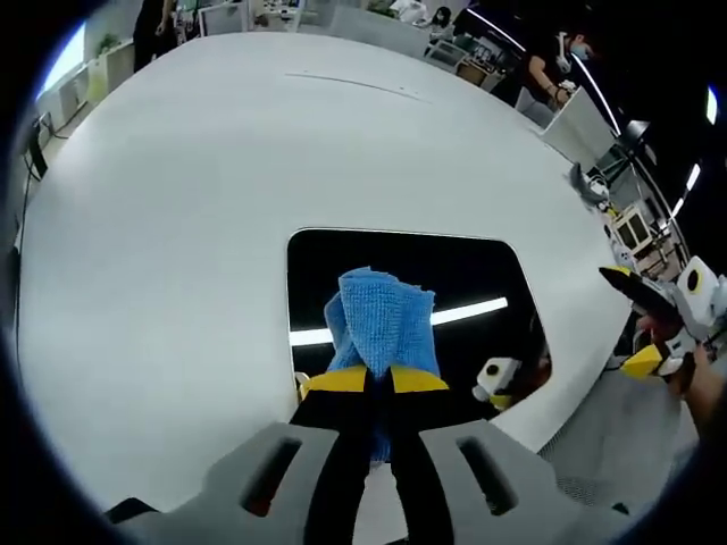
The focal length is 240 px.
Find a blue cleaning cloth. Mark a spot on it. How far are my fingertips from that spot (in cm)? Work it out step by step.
Where the fingertips would meet: at (368, 361), depth ≈ 12.4 cm
Blue cleaning cloth: at (381, 324), depth ≈ 12.4 cm
Ahead = object depth - fingertip depth = 12.4 - 12.4 = 0.0 cm
Right of the fingertips ≈ 0.7 cm
Down from the fingertips ≈ -2.1 cm
Distance = √(ahead² + right² + down²) = √(0.0² + 0.7² + (-2.1)²) = 2.2 cm
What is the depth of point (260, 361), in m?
0.121
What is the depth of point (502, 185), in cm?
32.7
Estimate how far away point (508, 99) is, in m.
1.074
